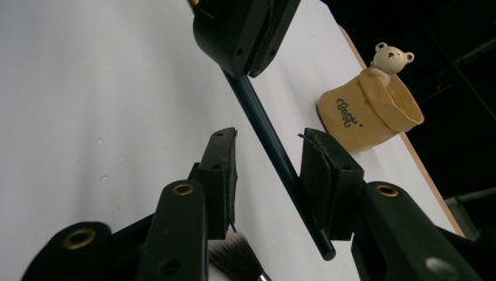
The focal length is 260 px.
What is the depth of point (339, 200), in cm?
7.2
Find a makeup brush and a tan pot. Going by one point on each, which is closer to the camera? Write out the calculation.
Makeup brush: at (232, 254), depth ~ 13.7 cm
Tan pot: at (367, 110), depth ~ 25.0 cm
Comparison: 13.7 < 25.0
Answer: makeup brush
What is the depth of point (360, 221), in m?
0.069
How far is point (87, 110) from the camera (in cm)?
14.8
